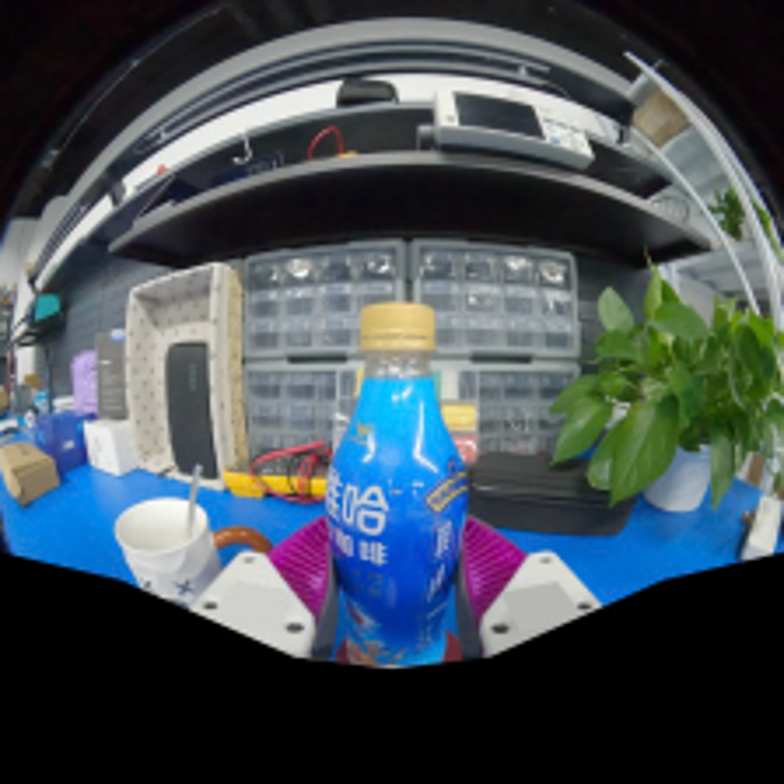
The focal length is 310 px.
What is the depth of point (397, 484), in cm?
9.0
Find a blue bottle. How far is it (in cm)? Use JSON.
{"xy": [397, 484], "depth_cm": 9.0}
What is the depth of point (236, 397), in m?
0.447
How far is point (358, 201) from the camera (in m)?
0.401
